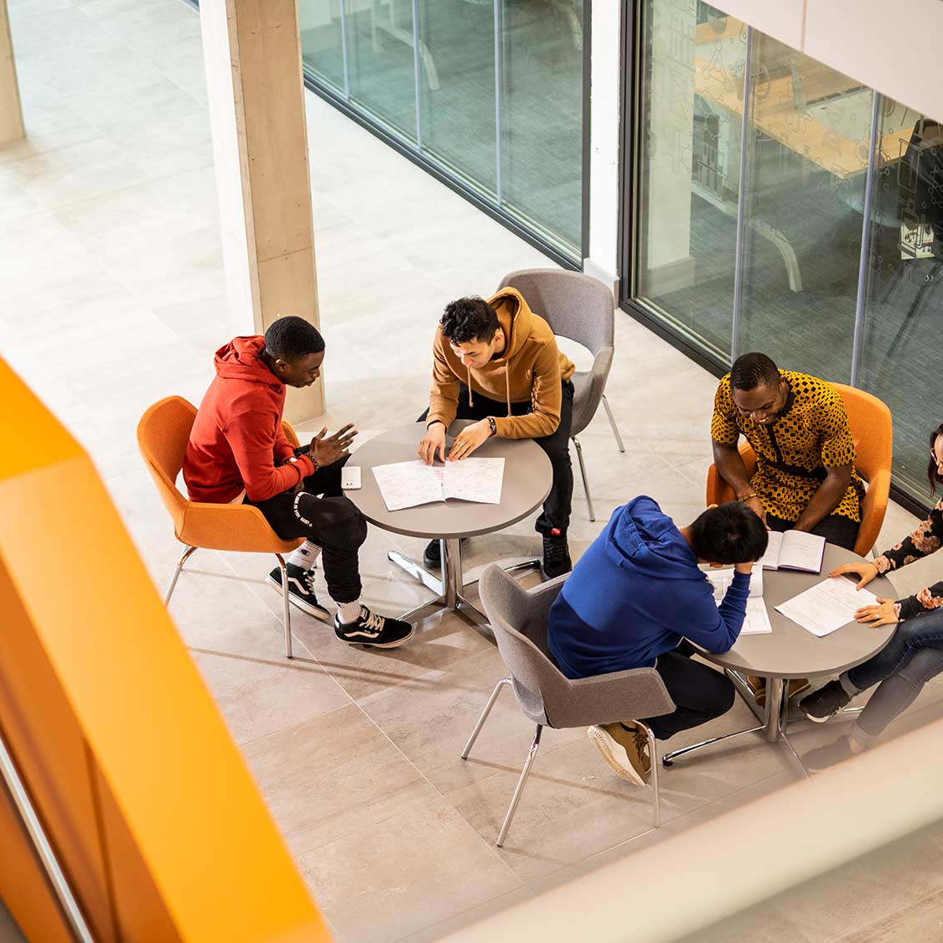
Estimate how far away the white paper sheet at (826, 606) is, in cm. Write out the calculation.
Edge pixels: (776, 610), (877, 598)
Real size ≈ 35.1 cm
Apparent size = √((877 - 776)² + (610 - 598)²) = 102 px
Focal length ≈ 1470 px
Depth = focal length · real size / apparent size = 1470 · 35.1 / 102 = 505.9 cm
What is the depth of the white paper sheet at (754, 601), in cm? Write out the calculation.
Edge pixels: (752, 569), (752, 635)
Real size ≈ 22.8 cm
Apparent size = 635 - 569 = 66 px
Depth = focal length · real size / apparent size = 1470 · 22.8 / 66 = 507.8 cm
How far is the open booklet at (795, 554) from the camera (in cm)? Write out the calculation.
Edge pixels: (758, 562), (821, 567)
Real size ≈ 23.1 cm
Apparent size = √((821 - 758)² + (567 - 562)²) = 63 px
Depth = focal length · real size / apparent size = 1470 · 23.1 / 63 = 539.0 cm
